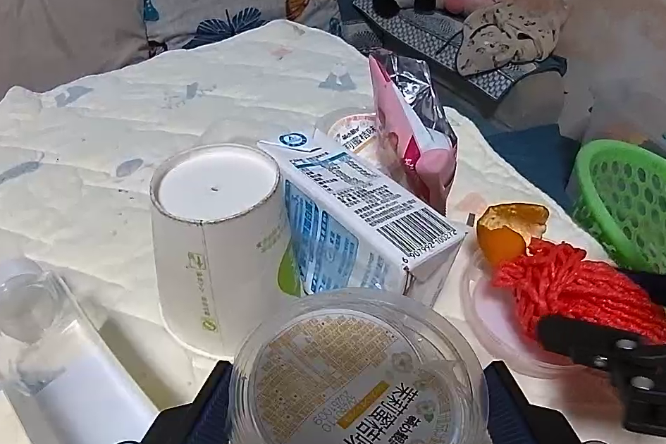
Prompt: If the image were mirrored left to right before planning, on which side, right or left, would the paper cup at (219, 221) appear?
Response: right

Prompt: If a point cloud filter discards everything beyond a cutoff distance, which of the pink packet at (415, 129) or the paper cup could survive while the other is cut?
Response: the paper cup

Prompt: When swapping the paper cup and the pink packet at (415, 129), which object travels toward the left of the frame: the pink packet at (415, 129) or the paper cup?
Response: the pink packet

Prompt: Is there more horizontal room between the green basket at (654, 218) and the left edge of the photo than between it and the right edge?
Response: yes

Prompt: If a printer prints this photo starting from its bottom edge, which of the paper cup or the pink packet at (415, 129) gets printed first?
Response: the paper cup

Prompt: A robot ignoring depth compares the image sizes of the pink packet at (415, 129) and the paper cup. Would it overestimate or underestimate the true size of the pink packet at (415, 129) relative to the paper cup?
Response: underestimate

